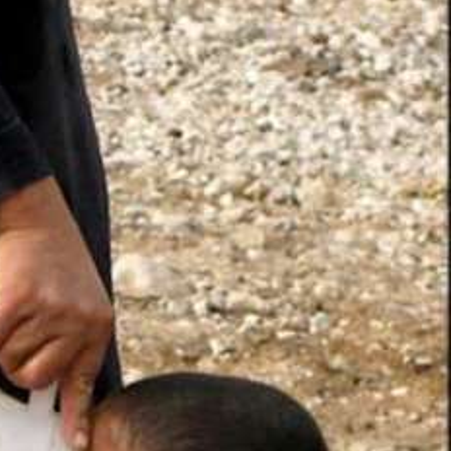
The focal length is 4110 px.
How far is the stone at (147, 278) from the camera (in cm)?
790.5
